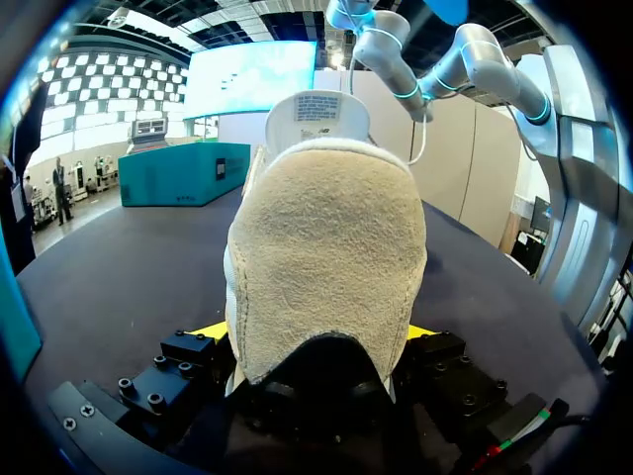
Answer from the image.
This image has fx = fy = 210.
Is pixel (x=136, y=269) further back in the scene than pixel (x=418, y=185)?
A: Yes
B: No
B: No
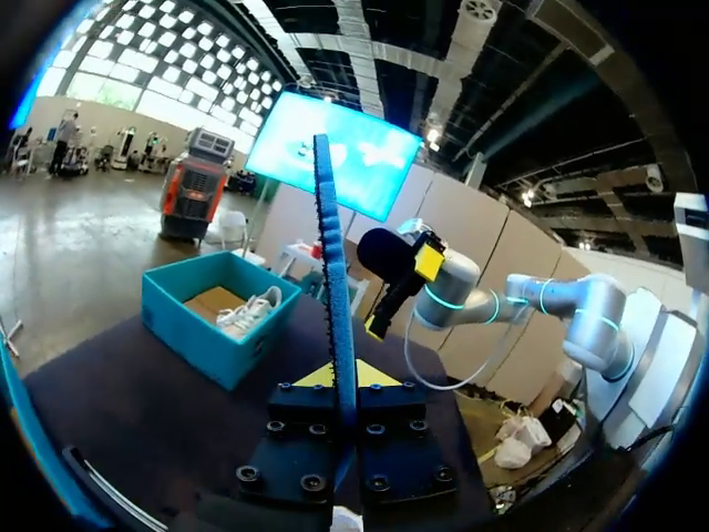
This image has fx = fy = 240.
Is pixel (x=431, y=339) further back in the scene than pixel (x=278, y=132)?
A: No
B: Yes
B: Yes
